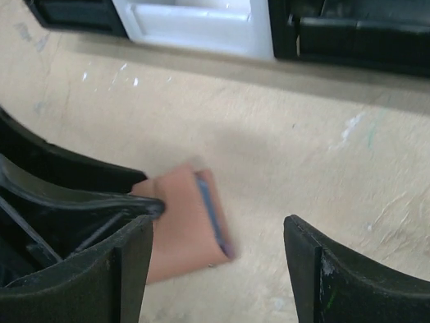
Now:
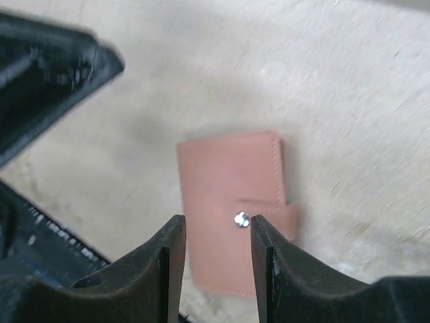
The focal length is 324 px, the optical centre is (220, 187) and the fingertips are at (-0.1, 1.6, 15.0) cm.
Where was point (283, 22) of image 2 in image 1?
[213, 105]
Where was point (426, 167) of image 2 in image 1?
[326, 212]
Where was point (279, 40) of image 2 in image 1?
[211, 118]
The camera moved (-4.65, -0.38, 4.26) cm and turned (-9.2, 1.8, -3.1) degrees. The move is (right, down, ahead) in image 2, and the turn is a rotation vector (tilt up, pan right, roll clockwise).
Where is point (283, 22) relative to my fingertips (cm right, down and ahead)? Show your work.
Match in image 1: (213, 105)
Lens distortion: small
With the camera's turn undone = (213, 105) rotated by (9.2, -1.8, 3.1) degrees = (208, 46)
Shift in x = 208 - 283 = -75 px
Pixels from centre = 208 - 220 = -12 px
Depth = (focal length × move right - pixels from centre × move ahead) / shift = (324 × (-4.65) - (-12) × 4.26) / (-75) = (-1506.6 - (-51.12)) / (-75) = -1455.48 / (-75) = 19.4 cm
Right of the camera = (x - centre x) × depth / focal length = (283 - 220) × 19.4 / 324 = 3.8 cm
Down from the camera = (y - centre y) × depth / focal length = (22 - 187) × 19.4 / 324 = -9.9 cm
Offset = (right, down, depth) - fingertips = (3.8, -9.9, 19.4) - (-0.1, 1.6, 15.0) = (3.9, -11.5, 4.4) cm
Would closing now pinch that exact spot? no
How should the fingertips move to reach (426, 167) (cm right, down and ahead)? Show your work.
Match in image 1: (326, 212)
Lens distortion: small
With the camera's turn undone = (326, 212) rotated by (9.2, -1.8, 3.1) degrees = (315, 165)
Shift in x = 315 - 426 = -111 px
Pixels from centre = 315 - 220 = 95 px
Depth = (focal length × move right - pixels from centre × move ahead) / shift = (324 × (-4.65) - 95 × 4.26) / (-111) = (-1506.6 - 404.7) / (-111) = -1911.3 / (-111) = 17.2 cm
Right of the camera ≈ 11.1 cm
Down from the camera ≈ -1.1 cm
Offset = (right, down, depth) - fingertips = (11.1, -1.1, 17.2) - (-0.1, 1.6, 15.0) = (11.2, -2.7, 2.2) cm
Would closing now pinch that exact spot? no
